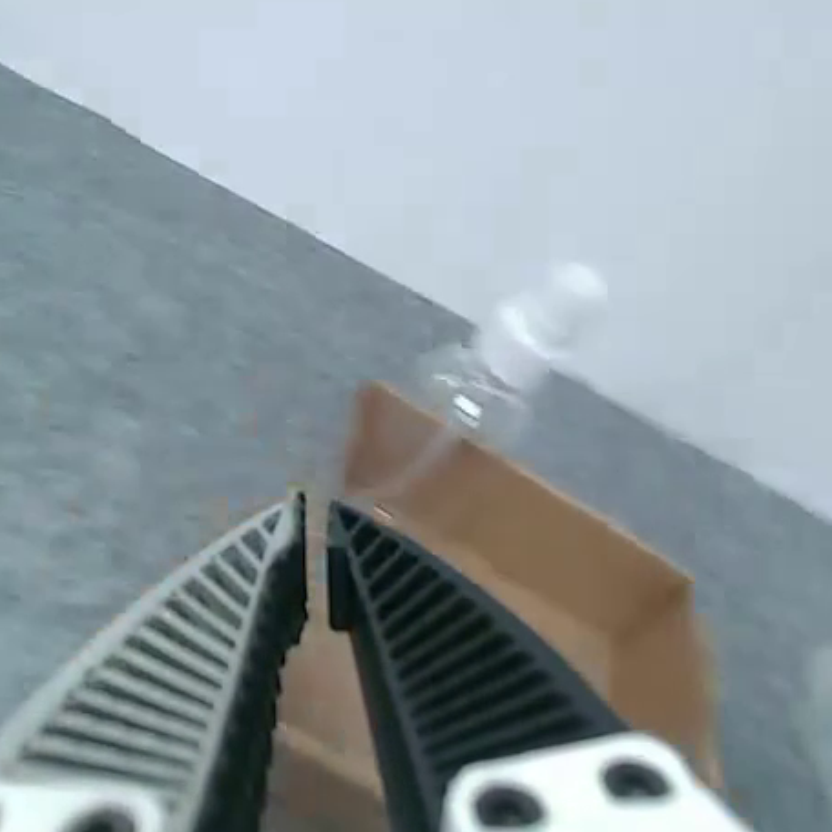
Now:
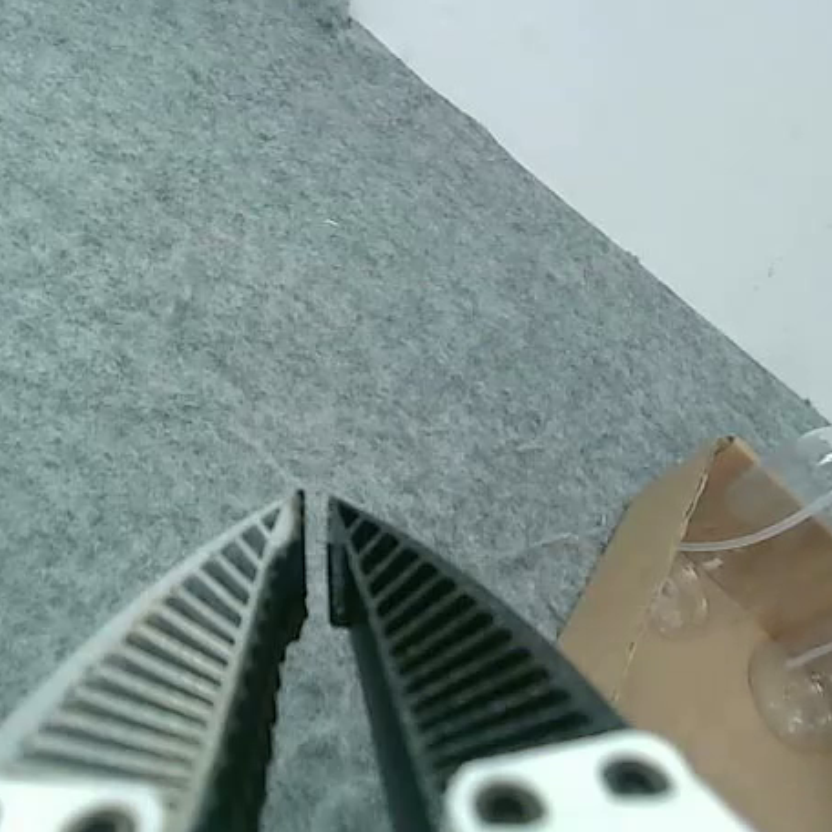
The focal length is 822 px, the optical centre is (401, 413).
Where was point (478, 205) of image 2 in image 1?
[108, 198]
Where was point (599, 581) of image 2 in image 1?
hidden
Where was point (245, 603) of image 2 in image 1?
on the gripper
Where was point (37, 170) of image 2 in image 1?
out of view
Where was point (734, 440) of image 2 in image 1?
[380, 384]
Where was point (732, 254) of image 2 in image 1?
[371, 203]
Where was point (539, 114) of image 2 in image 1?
[153, 94]
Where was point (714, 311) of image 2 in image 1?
[371, 258]
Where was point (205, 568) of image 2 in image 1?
on the gripper
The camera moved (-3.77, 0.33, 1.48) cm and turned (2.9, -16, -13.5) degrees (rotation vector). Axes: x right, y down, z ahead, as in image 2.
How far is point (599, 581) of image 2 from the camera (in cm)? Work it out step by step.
In image 1: hidden, so can't triangulate
Estimated depth ≈ 28.7 cm
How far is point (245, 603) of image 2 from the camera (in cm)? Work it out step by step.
In image 1: it moves with the camera, so can't triangulate
Estimated depth ≈ 10.4 cm
